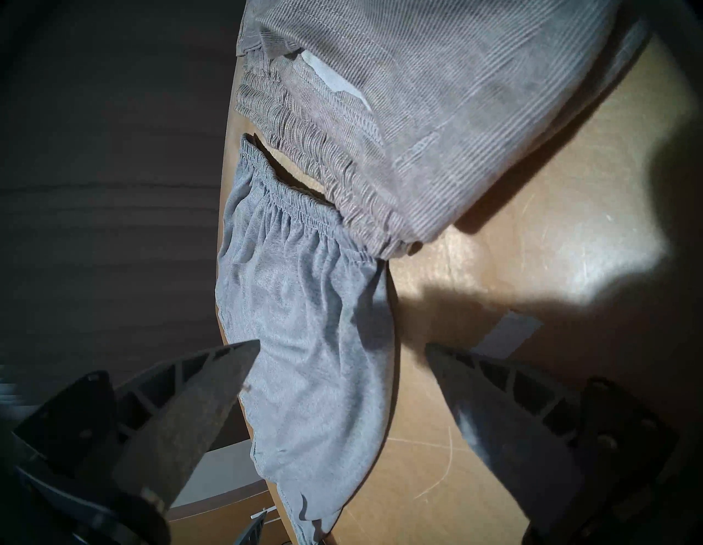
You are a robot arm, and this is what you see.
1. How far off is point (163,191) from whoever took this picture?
It's roughly 89.2 centimetres from the lens.
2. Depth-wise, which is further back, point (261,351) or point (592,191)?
Point (261,351) is more distant.
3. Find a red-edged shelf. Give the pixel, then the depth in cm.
I can't tell, because I don't see any red-edged shelf.
